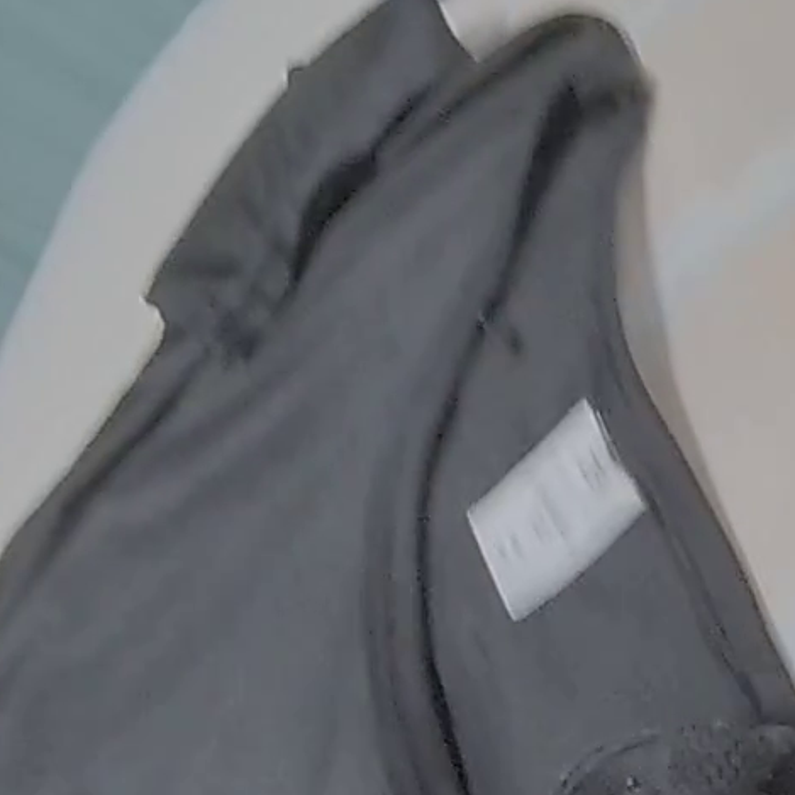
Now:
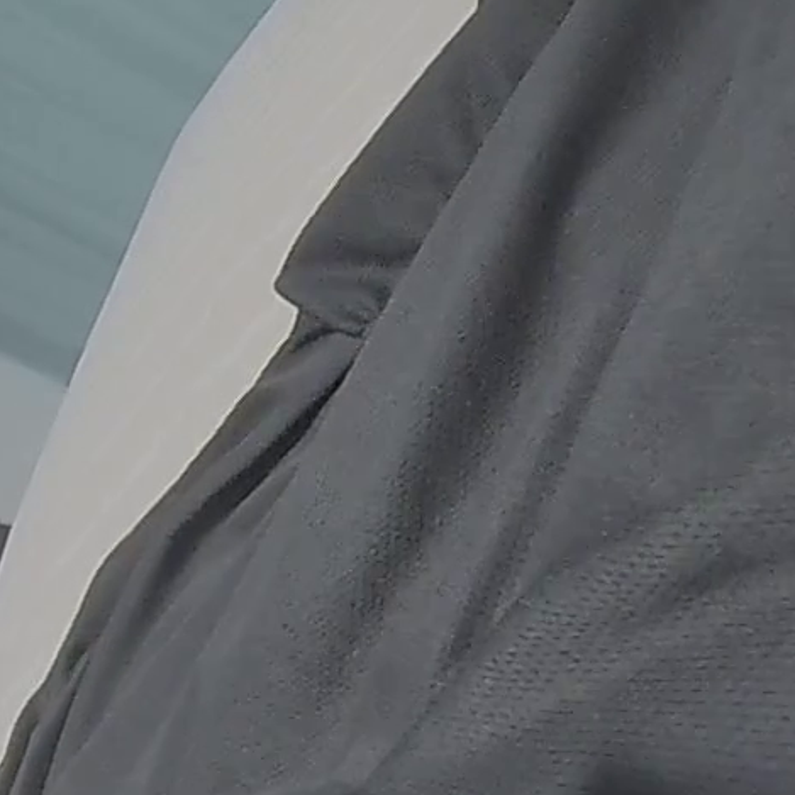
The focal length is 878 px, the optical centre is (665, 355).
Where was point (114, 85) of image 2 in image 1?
[34, 95]
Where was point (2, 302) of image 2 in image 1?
out of view
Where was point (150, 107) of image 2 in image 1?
[68, 117]
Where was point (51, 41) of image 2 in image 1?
out of view
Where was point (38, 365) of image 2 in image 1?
out of view
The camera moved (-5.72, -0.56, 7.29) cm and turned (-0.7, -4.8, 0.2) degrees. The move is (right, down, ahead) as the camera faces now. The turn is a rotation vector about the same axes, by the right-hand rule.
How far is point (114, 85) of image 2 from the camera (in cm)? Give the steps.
In image 1: (34, 95)
Lens distortion: too large to triangulate
Estimated depth: about 160.5 cm
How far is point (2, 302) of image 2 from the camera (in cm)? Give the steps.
In image 1: out of view, so can't triangulate
Estimated depth: about 201.2 cm
